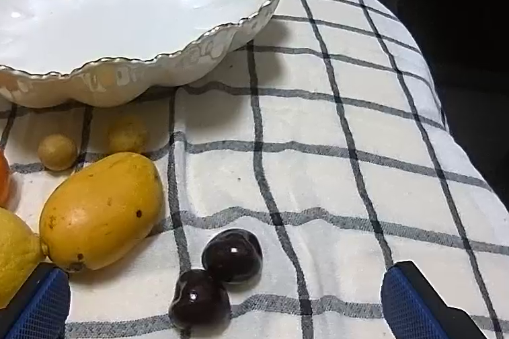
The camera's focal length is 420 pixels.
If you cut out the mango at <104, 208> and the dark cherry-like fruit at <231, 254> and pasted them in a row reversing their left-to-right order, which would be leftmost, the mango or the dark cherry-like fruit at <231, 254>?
the dark cherry-like fruit

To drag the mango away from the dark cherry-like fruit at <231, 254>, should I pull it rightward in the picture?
no

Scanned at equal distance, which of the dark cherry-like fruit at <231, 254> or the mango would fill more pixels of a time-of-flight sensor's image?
the mango

